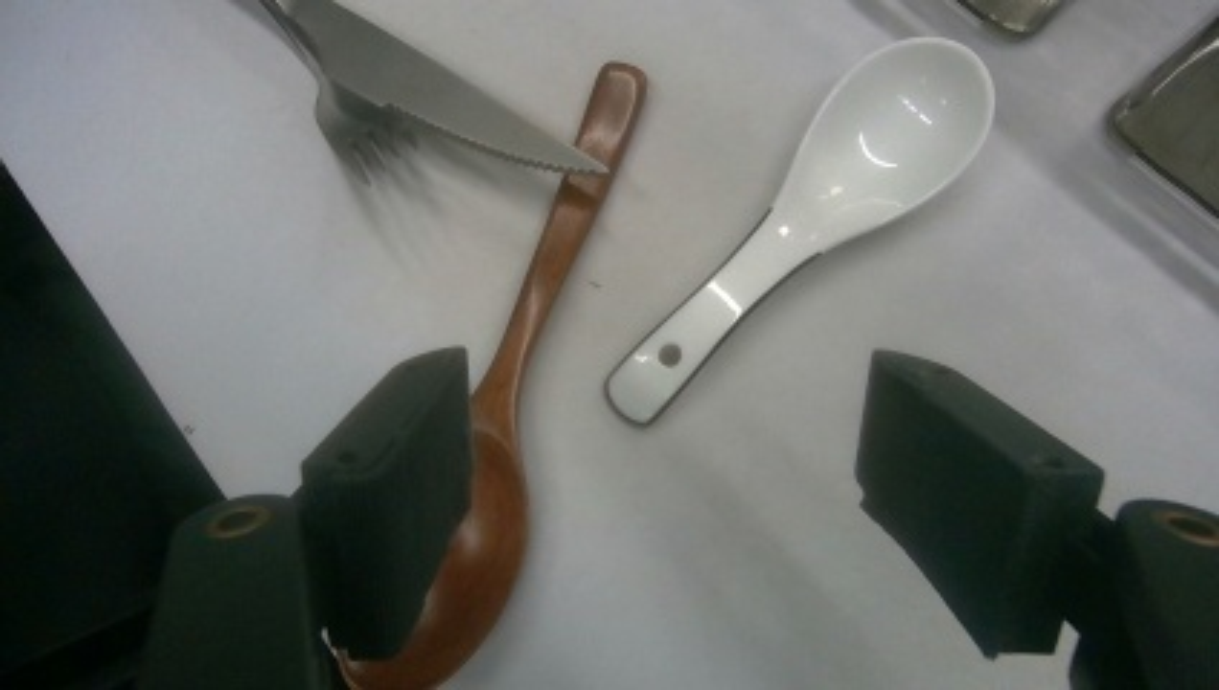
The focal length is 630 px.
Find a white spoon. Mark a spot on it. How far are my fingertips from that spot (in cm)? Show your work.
Where the fingertips would meet: at (657, 382), depth ≈ 11.2 cm
White spoon: at (898, 127), depth ≈ 18.1 cm
Ahead = object depth - fingertip depth = 18.1 - 11.2 = 6.9 cm
Right of the fingertips ≈ 7.6 cm
Down from the fingertips ≈ -7.0 cm
Distance = √(ahead² + right² + down²) = √(6.9² + 7.6² + (-7.0)²) = 12.4 cm
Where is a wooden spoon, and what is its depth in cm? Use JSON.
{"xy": [475, 579], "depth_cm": 14.8}
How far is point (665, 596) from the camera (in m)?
0.161
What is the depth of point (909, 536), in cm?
8.6
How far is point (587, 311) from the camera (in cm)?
18.0
